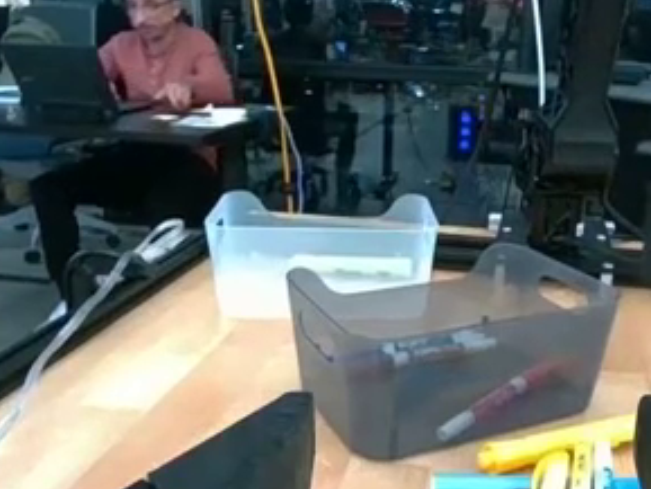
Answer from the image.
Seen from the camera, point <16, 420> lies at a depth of 46.8 cm.
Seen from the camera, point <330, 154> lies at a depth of 356.6 cm.
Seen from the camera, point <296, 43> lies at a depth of 369.1 cm.
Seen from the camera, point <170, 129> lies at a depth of 207.4 cm.
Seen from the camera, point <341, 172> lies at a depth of 358.8 cm.
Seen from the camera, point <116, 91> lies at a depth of 256.7 cm.
